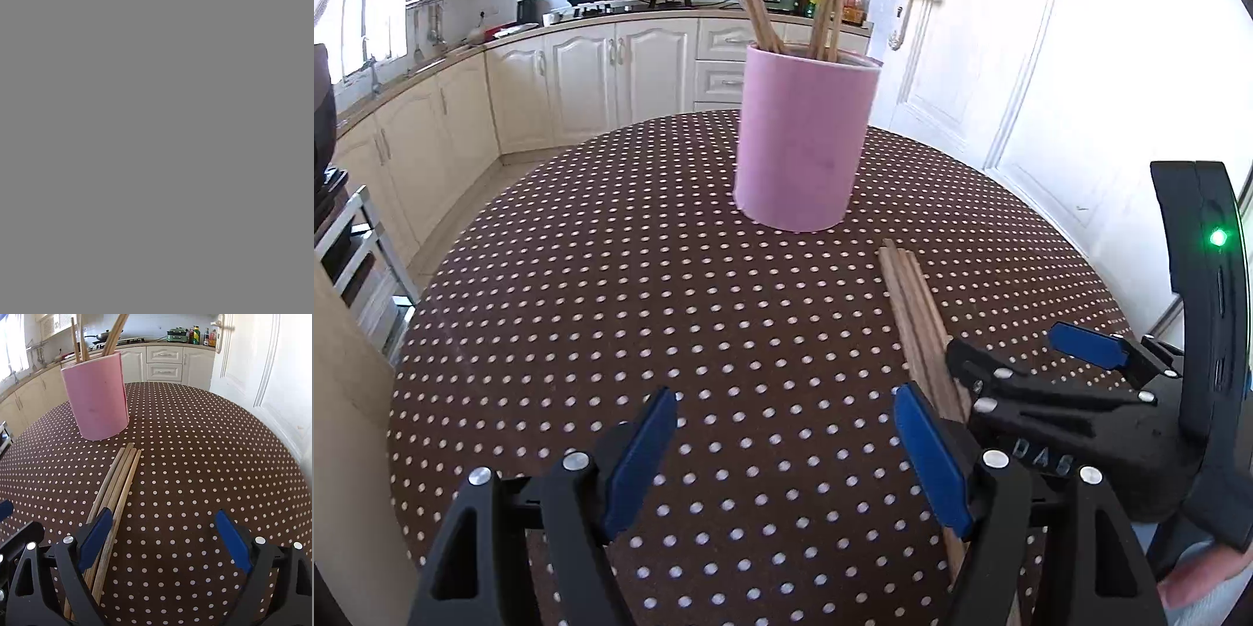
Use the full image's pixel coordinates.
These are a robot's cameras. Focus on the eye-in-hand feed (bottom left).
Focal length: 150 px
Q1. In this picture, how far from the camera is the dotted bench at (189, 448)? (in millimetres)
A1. It's about 177 mm away.

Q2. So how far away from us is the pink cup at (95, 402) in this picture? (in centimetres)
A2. I'd estimate 15.4 cm.

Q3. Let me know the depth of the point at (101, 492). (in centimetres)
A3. 13.4 cm from the camera.

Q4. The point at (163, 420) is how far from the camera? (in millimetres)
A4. 218 mm from the camera.

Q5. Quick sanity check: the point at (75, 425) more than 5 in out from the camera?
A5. Yes.

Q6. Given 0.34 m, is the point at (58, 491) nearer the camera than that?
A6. Yes.

